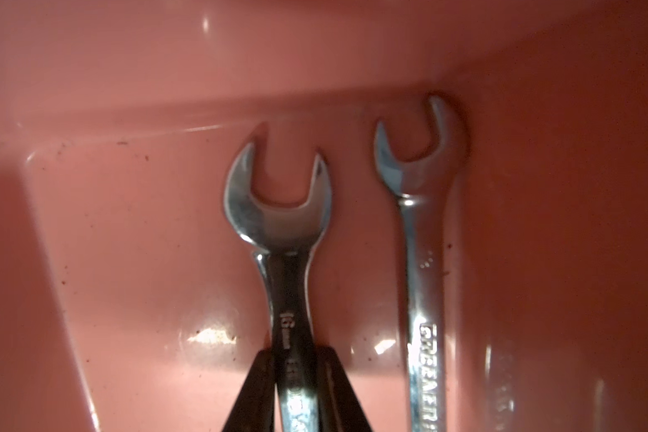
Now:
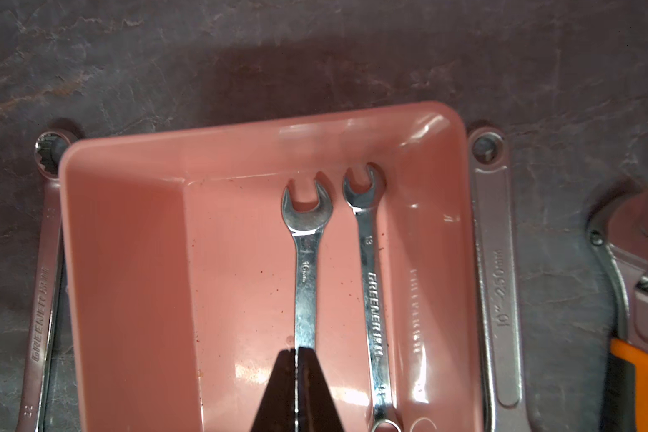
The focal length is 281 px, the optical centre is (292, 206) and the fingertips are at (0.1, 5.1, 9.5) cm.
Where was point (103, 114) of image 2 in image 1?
out of view
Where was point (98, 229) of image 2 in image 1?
out of view
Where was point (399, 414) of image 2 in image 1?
out of view
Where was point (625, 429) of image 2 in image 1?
out of view
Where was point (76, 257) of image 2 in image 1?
out of view
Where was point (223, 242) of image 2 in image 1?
[119, 273]
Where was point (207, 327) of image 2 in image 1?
[116, 419]
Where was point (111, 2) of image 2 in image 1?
out of view
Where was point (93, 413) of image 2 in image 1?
out of view
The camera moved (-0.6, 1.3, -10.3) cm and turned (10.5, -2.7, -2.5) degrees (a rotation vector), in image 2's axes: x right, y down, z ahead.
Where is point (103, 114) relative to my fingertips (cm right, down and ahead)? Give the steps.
Match in image 1: out of view, so can't triangulate
Depth by eye ≈ 20.5 cm
Right of the camera ≈ -13.9 cm
Down from the camera ≈ -6.3 cm
Offset = (right, down, depth) - fingertips = (-13.9, -6.3, 20.5) - (0.1, 5.1, 9.5) = (-14.0, -11.4, 11.0) cm
Between the fingers? no
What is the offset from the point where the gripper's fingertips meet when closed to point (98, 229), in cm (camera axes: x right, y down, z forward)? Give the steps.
Match in image 1: out of view, so can't triangulate
Depth by eye ≈ 13.5 cm
Right of the camera = (x - centre x) · depth / focal length = (98 - 292) · 13.5 / 281 = -9.3 cm
Down from the camera = (y - centre y) · depth / focal length = (229 - 206) · 13.5 / 281 = 1.1 cm
Offset = (right, down, depth) - fingertips = (-9.3, 1.1, 13.5) - (0.1, 5.1, 9.5) = (-9.4, -4.0, 4.0) cm
Between the fingers? no
